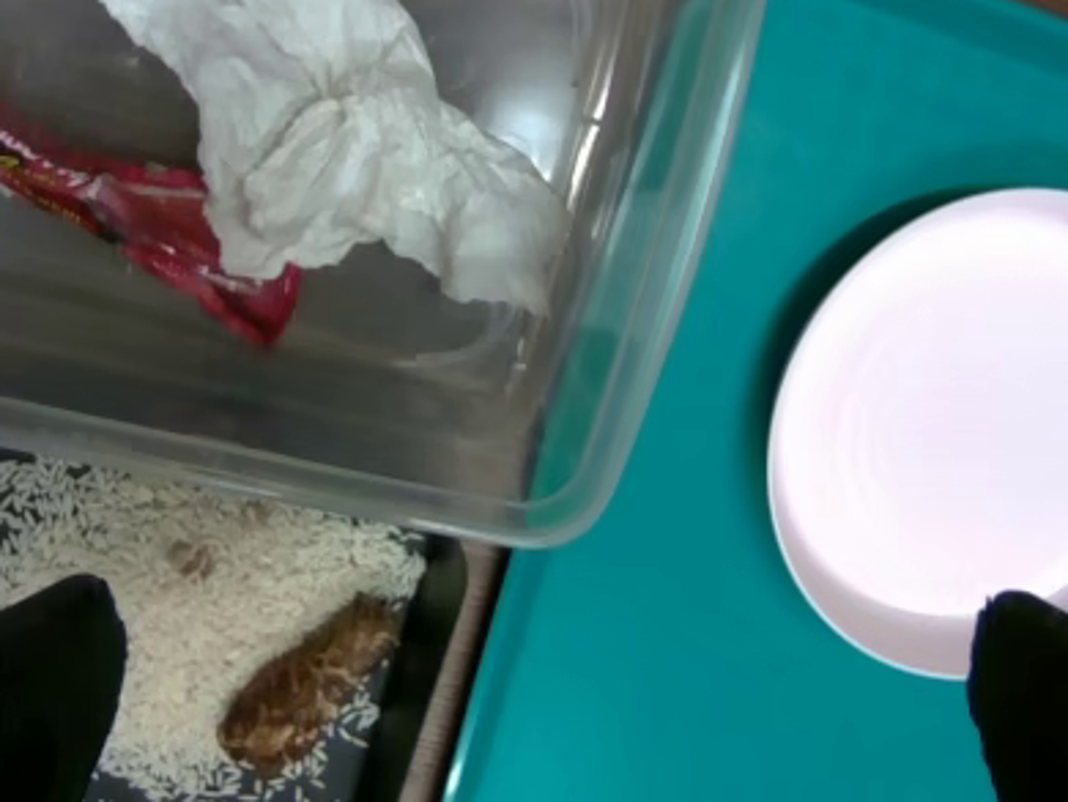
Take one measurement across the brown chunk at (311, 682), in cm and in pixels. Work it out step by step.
Real size ≈ 2.6 cm
Opposite edges: (281, 658), (340, 706)
Size in the image = √((340 - 281)² + (706 - 658)²) = 76 px
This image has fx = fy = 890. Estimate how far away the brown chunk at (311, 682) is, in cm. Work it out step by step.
Depth = focal length · real size / size in the image = 890 · 2.6 / 76 = 30.4 cm
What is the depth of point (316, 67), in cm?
26.5
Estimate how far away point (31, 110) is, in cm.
28.0
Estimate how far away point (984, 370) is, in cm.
33.9
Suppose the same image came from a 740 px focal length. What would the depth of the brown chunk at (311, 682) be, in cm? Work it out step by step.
Depth = focal length · real size / size in the image = 740 · 2.6 / 76 = 25.3 cm
